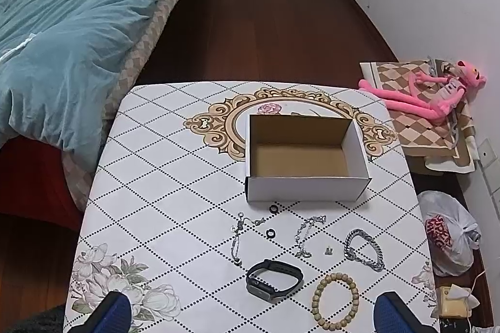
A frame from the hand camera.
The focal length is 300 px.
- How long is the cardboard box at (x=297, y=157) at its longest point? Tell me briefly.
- About 19.6 centimeters.
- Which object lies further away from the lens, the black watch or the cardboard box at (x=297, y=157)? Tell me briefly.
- The cardboard box, it's more distant.
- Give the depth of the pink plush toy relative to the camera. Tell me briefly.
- Close to 73.1 centimeters.
